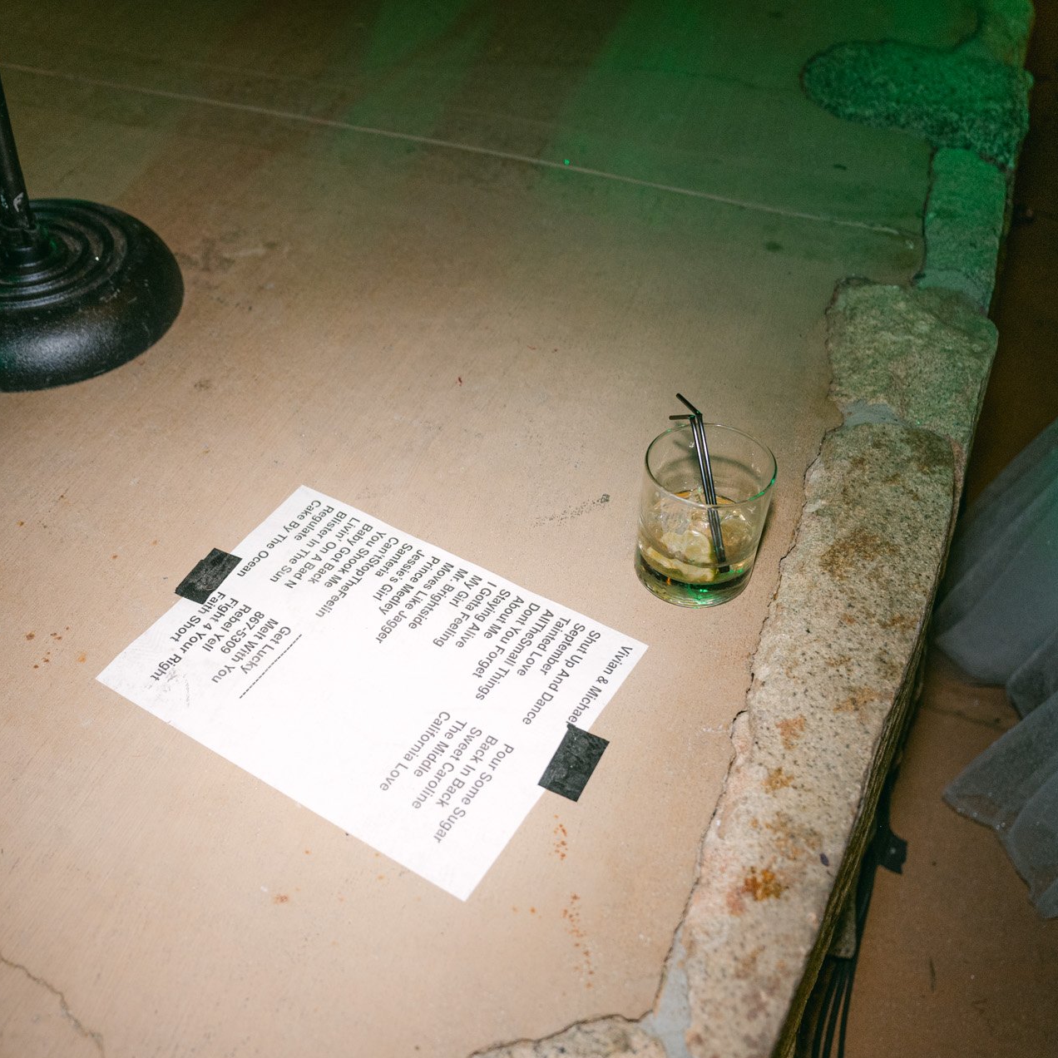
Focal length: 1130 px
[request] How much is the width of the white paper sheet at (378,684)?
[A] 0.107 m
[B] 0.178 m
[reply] B
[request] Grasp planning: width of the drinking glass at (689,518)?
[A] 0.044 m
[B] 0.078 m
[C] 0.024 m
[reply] B
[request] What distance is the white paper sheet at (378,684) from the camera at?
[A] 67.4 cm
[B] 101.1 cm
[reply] A
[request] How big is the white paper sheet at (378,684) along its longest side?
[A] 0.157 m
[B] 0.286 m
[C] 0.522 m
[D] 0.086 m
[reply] B
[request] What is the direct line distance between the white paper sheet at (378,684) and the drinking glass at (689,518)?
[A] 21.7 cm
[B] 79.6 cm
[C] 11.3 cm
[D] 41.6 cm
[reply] A
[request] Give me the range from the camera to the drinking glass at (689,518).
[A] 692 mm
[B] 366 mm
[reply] A
